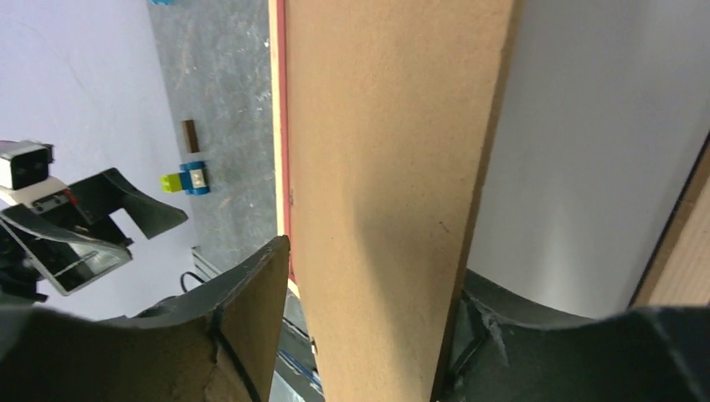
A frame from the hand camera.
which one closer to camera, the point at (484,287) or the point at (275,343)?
The point at (484,287).
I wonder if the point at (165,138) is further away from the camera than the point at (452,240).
Yep.
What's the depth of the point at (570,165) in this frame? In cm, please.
17.4 cm.
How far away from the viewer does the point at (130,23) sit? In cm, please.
78.0 cm.
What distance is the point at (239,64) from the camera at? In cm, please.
44.7 cm.
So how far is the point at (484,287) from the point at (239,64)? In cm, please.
44.1 cm.
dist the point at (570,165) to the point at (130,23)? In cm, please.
92.5 cm.
